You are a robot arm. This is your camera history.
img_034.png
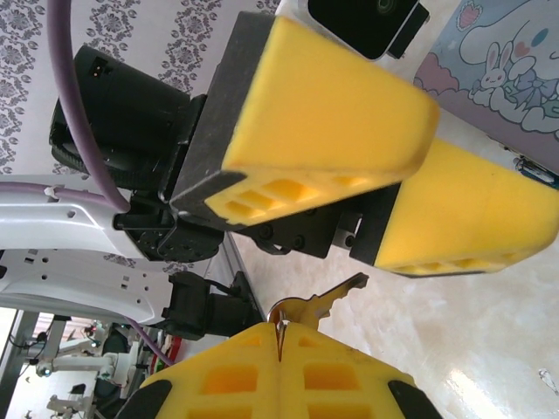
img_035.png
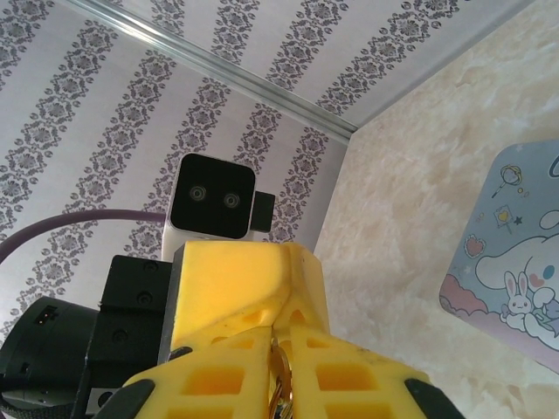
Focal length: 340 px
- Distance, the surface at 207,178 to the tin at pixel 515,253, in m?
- ~0.190m
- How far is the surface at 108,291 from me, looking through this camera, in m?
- ~0.144m
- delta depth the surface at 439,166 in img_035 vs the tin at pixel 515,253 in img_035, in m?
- ~0.236m
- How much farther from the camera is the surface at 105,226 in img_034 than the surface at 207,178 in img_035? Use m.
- 0.061m
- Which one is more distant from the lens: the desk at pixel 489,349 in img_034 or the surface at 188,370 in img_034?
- The desk at pixel 489,349 in img_034
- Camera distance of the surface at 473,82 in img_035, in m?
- ~0.446m
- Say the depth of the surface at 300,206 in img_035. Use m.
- ~0.823m
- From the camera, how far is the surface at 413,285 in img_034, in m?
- ~0.280m
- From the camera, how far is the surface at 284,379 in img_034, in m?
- ~0.065m
